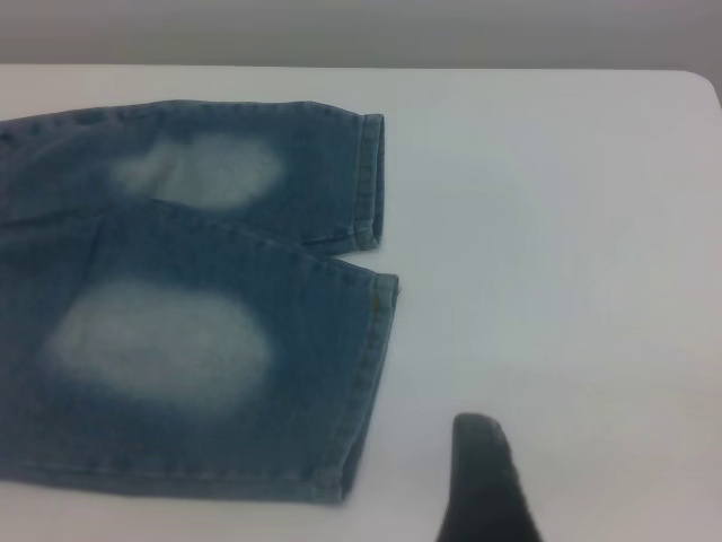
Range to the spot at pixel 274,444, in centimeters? 45.8
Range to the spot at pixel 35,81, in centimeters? 75.4
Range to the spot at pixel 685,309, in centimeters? 51.3
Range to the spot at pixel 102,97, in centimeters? 72.8
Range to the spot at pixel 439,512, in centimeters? 42.8
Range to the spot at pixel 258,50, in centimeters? 81.7
